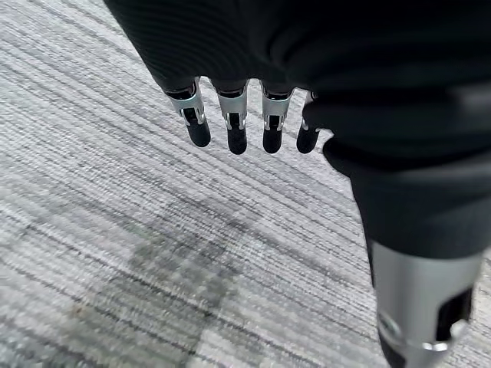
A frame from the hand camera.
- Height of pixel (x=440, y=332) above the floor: 162 mm
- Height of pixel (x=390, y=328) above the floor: 151 mm
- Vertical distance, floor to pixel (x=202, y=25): 182 mm
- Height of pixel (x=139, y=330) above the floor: 0 mm
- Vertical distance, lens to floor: 214 mm
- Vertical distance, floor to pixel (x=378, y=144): 189 mm
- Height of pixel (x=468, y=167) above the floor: 196 mm
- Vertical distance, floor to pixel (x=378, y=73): 199 mm
